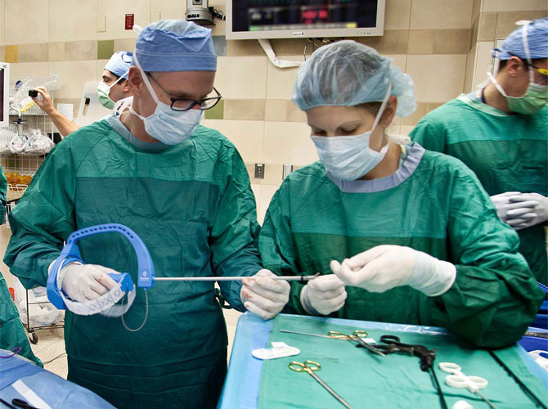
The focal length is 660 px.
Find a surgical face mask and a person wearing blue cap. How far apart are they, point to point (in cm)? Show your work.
Surgical face mask: pixel (351, 151), depth ≈ 151.9 cm
Person wearing blue cap: pixel (389, 215), depth ≈ 153.0 cm
Offset across the image ≈ 17.2 cm
Depth offset = 153.0 - 151.9 = 1.1 cm
Straight-line distance = sqrt(offset across the image^2 + depth offset^2) = sqrt(17.2^2 + 1.1^2) = 17.2 cm
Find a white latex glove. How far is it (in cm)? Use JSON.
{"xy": [397, 270], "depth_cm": 135.0}
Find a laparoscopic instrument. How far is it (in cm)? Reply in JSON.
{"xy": [120, 277], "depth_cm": 149.4}
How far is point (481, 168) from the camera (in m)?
1.870
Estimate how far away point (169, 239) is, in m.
1.649
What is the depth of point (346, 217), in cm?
156.1
